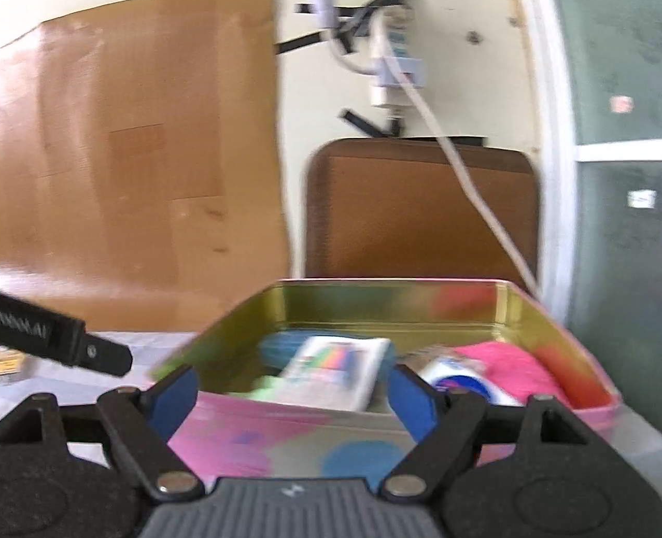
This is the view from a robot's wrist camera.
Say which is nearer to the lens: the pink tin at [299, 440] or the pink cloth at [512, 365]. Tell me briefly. the pink tin
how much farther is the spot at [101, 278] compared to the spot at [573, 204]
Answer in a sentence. It's 76 mm deeper.
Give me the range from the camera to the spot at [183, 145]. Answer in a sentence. The depth is 510 mm.
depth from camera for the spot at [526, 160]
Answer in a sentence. It's 519 mm away.
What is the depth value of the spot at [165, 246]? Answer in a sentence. Its depth is about 541 mm.
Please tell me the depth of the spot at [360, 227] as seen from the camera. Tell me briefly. 524 mm, roughly.
